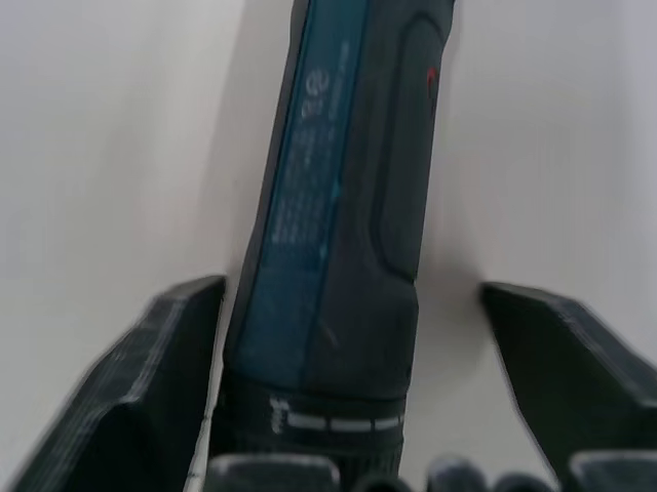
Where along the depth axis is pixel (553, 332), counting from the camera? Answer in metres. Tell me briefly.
The z-distance from the camera to pixel (553, 332) is 0.071 metres.

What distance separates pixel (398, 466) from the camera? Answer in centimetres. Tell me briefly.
The z-distance from the camera to pixel (398, 466) is 7.7 centimetres.

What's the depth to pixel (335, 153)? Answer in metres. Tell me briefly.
In this image, the depth of pixel (335, 153) is roughly 0.071 metres.

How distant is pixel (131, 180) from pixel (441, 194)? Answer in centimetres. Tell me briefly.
The segment joining pixel (441, 194) and pixel (131, 180) has a length of 8.0 centimetres.

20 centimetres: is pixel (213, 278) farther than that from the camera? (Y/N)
N

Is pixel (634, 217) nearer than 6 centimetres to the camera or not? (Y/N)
N

